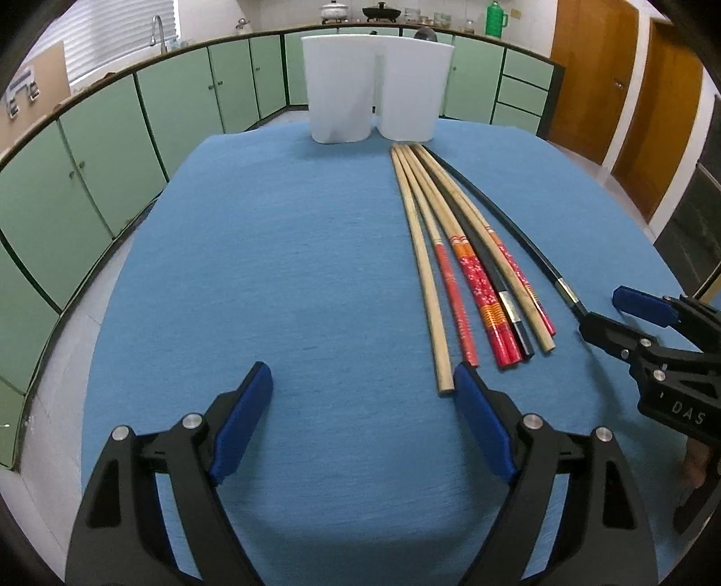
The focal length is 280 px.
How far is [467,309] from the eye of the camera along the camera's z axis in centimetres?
14.1

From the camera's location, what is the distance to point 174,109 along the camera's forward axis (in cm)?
91.3

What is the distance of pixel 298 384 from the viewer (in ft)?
0.385

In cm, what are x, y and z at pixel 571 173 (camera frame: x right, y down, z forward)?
(29.0, -17.2, 27.5)

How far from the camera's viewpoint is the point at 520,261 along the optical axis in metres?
0.164

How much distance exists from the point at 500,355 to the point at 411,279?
0.209ft

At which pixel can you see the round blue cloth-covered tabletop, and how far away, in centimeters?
[271, 253], 16.6 centimeters

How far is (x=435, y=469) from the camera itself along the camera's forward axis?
0.310 ft

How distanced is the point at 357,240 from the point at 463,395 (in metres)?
0.112

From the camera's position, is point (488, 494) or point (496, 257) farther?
point (496, 257)

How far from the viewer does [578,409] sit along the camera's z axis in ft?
0.339

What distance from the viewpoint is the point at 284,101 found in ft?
6.034

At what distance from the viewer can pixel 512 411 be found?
78 mm

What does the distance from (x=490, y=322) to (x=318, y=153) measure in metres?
0.227

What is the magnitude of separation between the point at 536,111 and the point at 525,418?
7.461ft

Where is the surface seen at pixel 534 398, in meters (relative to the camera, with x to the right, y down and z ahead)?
(0.083, 0.049, 0.110)

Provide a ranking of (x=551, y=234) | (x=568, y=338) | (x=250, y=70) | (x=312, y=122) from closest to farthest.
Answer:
(x=568, y=338) → (x=551, y=234) → (x=312, y=122) → (x=250, y=70)

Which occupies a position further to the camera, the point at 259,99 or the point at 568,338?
the point at 259,99
